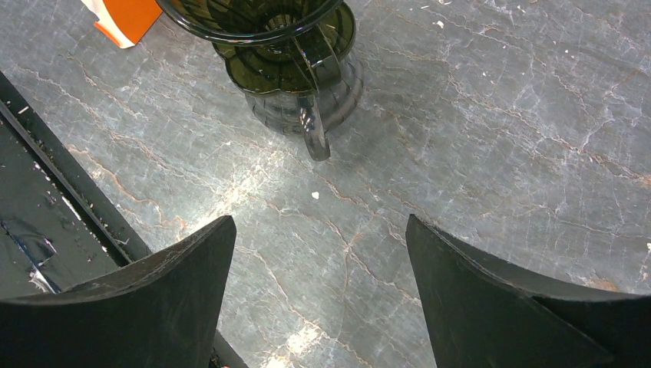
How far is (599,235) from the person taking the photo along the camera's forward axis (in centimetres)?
28.3

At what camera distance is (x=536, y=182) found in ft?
0.960

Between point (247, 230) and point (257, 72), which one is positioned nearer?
point (257, 72)

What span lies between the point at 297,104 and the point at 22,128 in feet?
1.052

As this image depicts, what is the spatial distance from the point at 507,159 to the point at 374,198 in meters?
0.125

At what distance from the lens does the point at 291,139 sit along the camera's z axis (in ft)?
1.036

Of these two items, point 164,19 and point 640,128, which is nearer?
point 640,128

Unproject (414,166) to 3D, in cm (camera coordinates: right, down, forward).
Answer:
(8.3, -1.6, 30.3)

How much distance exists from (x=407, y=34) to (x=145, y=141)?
0.279 meters

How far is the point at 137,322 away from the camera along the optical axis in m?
0.072

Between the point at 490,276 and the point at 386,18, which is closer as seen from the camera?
the point at 490,276

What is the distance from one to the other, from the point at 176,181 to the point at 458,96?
28.1 cm

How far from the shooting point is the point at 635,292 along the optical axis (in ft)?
0.904

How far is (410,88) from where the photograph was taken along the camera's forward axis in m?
0.312

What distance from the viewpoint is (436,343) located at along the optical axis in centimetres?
11.2

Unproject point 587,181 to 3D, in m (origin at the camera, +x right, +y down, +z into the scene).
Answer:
(0.233, -0.003, 0.289)

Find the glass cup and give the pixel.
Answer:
(338, 92)

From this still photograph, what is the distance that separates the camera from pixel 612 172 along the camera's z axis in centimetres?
28.8
